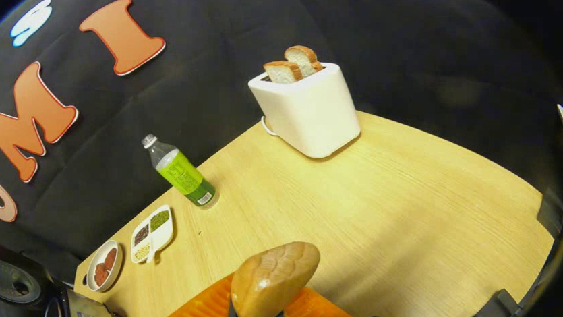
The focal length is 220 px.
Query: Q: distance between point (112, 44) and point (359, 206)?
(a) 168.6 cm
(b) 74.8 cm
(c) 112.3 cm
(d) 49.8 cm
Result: (b) 74.8 cm
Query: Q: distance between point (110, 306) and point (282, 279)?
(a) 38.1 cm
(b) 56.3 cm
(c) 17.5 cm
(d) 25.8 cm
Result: (b) 56.3 cm
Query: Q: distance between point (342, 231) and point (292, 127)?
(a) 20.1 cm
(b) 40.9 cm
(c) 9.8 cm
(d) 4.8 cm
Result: (a) 20.1 cm
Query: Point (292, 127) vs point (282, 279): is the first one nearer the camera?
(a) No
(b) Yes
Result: (a) No
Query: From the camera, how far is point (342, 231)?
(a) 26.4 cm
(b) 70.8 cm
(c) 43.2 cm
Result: (a) 26.4 cm
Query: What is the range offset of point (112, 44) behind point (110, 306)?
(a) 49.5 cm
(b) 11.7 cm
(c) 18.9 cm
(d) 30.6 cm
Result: (b) 11.7 cm
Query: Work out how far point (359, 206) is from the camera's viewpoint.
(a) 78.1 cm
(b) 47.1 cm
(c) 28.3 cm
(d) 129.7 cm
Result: (c) 28.3 cm
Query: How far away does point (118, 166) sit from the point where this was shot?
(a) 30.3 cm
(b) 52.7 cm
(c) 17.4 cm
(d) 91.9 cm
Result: (b) 52.7 cm
